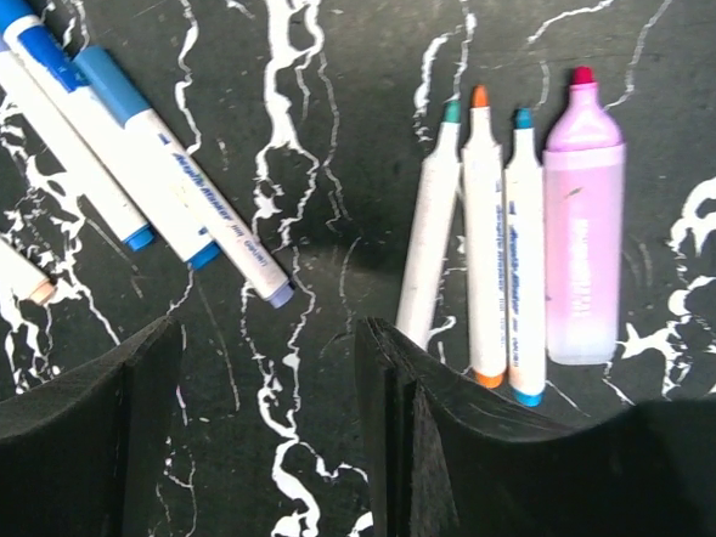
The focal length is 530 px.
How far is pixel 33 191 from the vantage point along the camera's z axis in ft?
0.703

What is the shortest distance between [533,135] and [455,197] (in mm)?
33

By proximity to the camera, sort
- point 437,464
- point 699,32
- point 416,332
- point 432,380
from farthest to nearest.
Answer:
point 416,332, point 699,32, point 432,380, point 437,464

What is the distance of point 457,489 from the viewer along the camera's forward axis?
6.2cm

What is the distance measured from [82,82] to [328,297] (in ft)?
0.413

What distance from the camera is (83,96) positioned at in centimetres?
18.5

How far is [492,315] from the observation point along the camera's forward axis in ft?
0.667

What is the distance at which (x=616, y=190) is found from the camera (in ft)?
0.589

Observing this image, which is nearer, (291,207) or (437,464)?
(437,464)

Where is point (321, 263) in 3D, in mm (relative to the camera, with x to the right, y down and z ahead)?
(-15, -2, 212)

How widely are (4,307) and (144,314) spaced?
0.075 metres

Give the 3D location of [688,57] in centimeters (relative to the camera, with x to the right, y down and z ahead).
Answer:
(10.2, -6.6, 17.6)

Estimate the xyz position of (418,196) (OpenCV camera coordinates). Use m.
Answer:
(0.022, -0.027, 0.199)

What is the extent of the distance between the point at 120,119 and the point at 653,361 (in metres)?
0.221

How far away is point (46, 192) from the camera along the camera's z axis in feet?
0.701

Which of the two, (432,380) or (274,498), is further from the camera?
(274,498)

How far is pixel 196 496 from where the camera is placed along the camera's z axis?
0.264 meters

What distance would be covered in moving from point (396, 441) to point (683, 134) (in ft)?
0.502

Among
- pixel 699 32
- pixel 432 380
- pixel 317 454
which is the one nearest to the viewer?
pixel 432 380

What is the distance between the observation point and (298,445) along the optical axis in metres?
0.245

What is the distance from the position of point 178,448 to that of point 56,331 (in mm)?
83

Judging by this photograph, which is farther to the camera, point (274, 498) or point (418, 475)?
point (274, 498)

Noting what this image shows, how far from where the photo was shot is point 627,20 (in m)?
0.174
